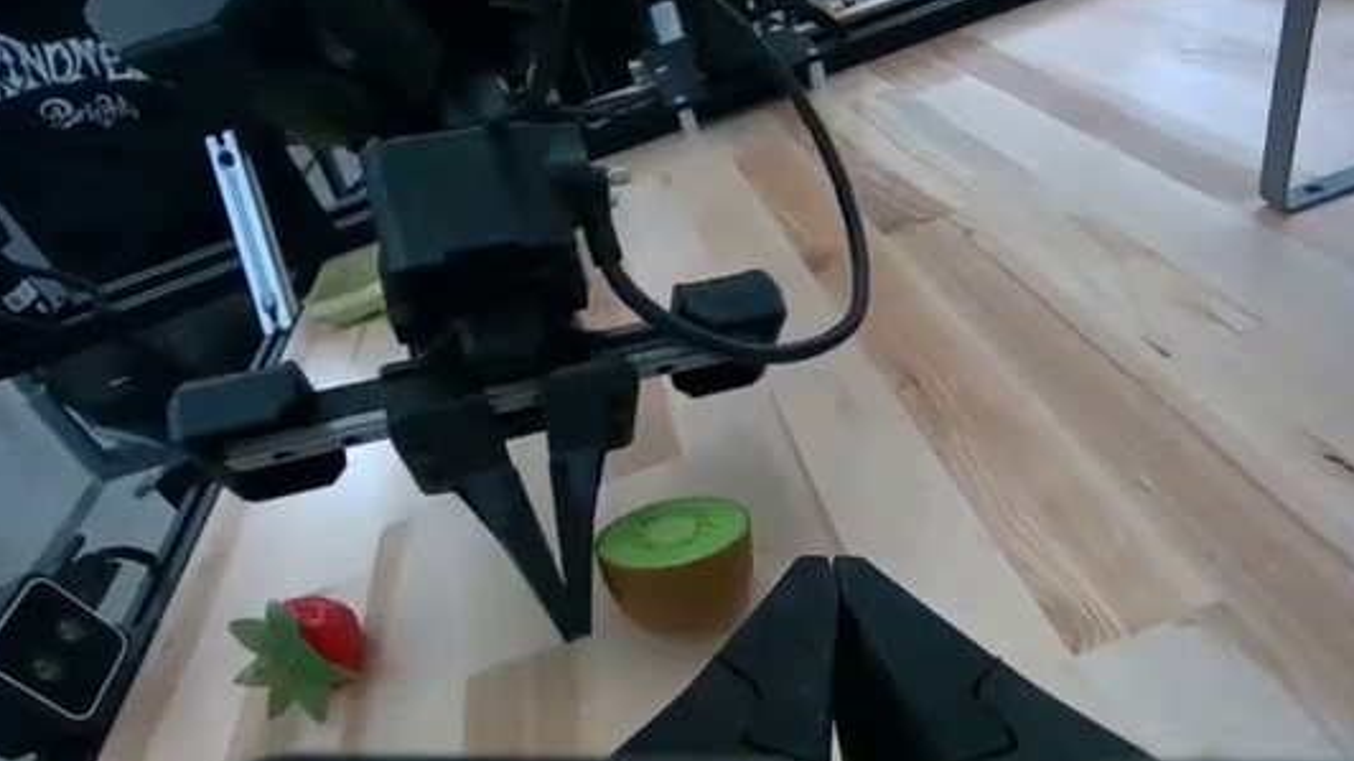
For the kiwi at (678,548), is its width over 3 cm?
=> yes
